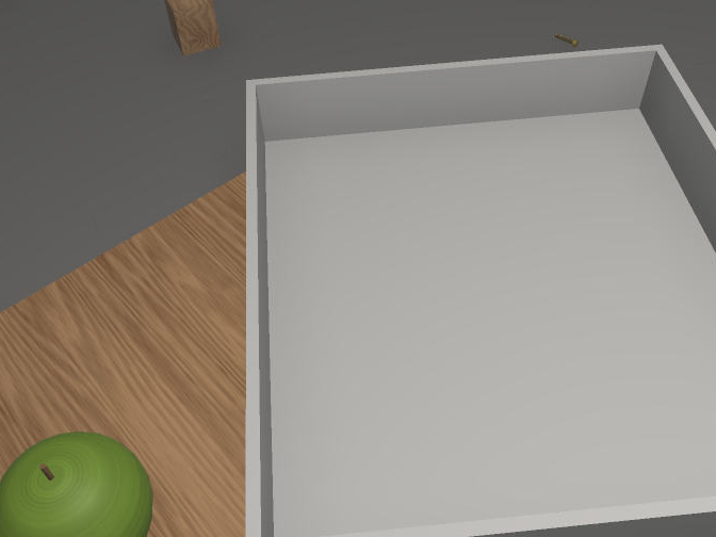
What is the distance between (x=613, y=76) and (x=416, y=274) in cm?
20.6

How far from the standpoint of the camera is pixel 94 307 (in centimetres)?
46.1

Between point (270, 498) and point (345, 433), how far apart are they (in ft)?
0.178

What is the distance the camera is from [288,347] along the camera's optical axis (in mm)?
433

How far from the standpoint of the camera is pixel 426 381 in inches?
16.38

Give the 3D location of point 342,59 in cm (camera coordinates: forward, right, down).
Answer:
(61.8, -1.2, -16.5)

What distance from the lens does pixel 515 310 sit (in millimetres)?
445

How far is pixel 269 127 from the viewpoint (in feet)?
1.774

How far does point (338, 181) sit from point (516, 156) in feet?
0.400

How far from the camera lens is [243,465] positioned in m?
0.391

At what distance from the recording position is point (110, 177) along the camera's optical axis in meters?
0.537

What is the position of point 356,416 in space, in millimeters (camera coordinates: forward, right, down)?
(404, -1, 76)

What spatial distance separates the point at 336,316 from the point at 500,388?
0.329 feet

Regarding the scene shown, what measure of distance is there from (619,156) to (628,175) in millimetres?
19

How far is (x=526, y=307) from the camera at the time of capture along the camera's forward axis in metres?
0.446

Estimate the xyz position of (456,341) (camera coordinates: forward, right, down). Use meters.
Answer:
(0.432, 0.054, 0.040)

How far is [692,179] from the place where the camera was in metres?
0.489

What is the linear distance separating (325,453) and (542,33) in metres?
0.406
